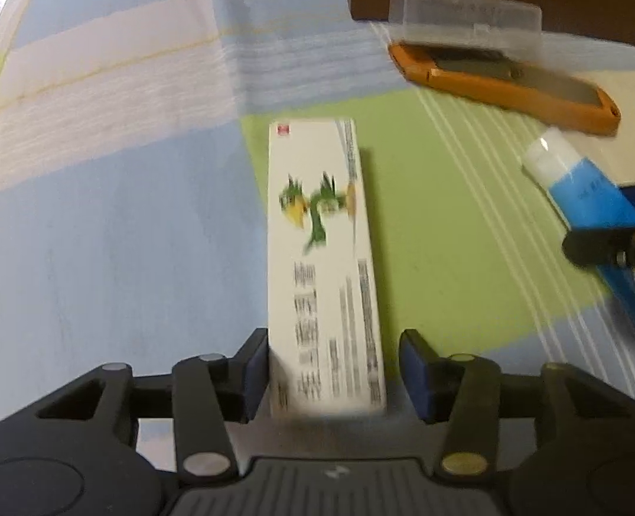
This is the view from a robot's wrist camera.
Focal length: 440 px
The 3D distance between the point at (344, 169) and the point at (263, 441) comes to 4.5 in.
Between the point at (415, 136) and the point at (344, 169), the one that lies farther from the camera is the point at (415, 136).
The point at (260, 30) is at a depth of 10.1 in.
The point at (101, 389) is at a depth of 3.5 in.
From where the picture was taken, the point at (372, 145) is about 8.5 in away.
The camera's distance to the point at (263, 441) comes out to 6.3 in.
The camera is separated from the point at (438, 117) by 8.8 in.
